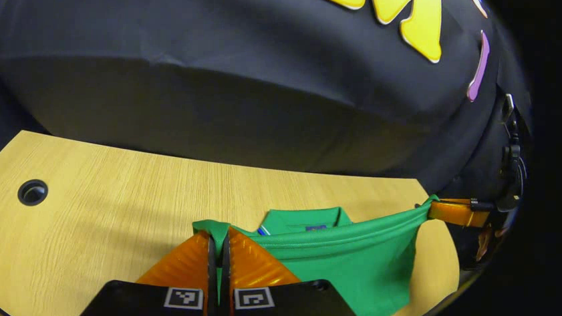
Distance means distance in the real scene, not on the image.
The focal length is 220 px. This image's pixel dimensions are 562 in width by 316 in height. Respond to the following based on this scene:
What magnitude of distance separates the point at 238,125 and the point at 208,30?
0.159 m

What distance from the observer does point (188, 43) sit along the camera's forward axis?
0.204 metres

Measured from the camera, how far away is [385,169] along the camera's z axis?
1.687ft

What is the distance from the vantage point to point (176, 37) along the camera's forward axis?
0.195 metres

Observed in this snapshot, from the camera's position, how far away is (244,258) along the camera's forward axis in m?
0.103

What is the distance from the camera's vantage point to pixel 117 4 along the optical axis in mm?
135

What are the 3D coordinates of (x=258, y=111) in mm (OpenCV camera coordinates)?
(-30, -75, 298)

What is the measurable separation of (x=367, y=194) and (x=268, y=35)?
0.404 meters

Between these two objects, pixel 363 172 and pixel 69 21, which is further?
pixel 363 172

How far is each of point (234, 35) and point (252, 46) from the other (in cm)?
2.7

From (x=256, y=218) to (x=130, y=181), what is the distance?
192mm

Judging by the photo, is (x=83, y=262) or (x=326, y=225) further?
(x=326, y=225)

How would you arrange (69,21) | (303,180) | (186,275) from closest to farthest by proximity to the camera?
(186,275), (69,21), (303,180)

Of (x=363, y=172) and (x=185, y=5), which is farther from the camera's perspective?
(x=363, y=172)

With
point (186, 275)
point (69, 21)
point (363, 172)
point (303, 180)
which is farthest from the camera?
point (363, 172)

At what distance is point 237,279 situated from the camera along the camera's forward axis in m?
0.083

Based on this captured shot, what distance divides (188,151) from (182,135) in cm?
3.7

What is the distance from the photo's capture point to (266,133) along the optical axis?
1.091 feet

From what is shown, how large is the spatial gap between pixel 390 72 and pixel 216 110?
0.981 ft

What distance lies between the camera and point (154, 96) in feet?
0.776

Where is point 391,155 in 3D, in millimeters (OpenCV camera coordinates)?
(271, -1, 471)

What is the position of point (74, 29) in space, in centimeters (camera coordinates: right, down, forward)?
(-25.2, -19.4, 12.5)

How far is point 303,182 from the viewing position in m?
0.403
